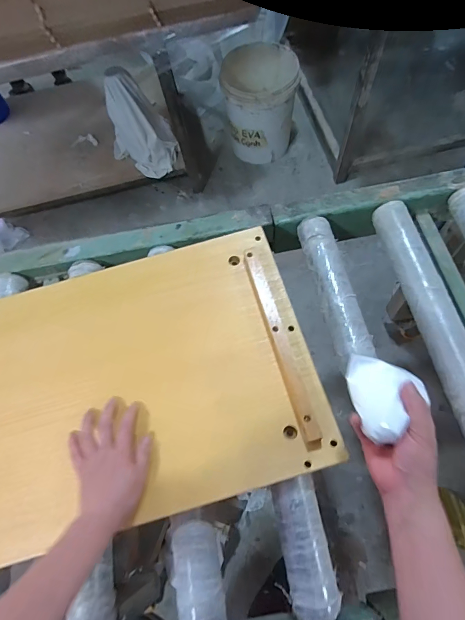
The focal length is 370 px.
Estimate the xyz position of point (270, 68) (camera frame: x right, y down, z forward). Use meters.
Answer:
(0.149, -0.952, 1.449)

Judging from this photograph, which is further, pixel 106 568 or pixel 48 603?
pixel 106 568

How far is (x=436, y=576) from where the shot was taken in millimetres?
320

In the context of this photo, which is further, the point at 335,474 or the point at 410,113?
the point at 410,113

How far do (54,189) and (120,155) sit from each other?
0.310 metres

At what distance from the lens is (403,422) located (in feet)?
1.247

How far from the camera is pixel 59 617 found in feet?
1.108

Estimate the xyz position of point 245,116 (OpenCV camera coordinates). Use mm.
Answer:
(49, -750, 1424)

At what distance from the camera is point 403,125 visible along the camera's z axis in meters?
1.645

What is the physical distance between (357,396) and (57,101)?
2030mm

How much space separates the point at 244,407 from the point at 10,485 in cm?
33.8

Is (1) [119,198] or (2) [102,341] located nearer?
(2) [102,341]

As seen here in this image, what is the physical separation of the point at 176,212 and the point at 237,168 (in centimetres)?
35.6

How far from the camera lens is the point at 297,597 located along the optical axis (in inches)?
18.44

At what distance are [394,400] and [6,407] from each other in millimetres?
537

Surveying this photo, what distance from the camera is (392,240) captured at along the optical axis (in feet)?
2.183

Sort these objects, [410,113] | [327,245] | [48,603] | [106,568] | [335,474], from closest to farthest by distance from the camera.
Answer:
[48,603], [106,568], [327,245], [335,474], [410,113]

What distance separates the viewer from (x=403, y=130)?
1.635 meters

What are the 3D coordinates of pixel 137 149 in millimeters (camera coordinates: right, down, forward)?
(-370, -625, 1430)

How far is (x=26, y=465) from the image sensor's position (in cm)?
51.6

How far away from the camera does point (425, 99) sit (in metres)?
1.669

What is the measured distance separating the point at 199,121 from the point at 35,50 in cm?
94.3

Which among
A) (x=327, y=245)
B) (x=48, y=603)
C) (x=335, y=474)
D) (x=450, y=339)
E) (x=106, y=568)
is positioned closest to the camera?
(x=48, y=603)
